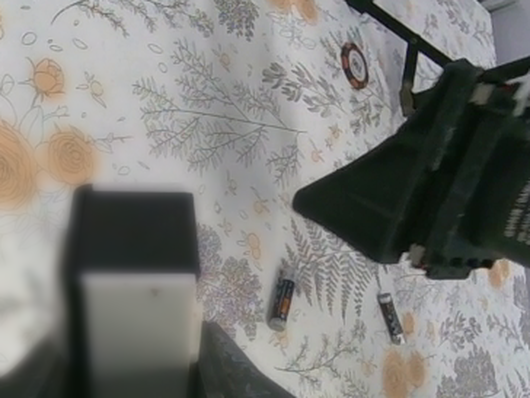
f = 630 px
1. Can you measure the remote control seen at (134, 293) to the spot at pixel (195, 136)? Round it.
28 centimeters.
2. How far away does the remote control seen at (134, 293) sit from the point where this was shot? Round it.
10 centimeters.
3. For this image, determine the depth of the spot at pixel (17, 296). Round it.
25 centimeters.
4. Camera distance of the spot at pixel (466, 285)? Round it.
67 centimeters.
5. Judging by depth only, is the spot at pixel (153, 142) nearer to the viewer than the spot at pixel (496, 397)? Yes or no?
Yes.
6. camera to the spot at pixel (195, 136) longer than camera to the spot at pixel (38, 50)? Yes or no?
Yes.
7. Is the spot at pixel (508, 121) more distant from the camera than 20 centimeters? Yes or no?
Yes.
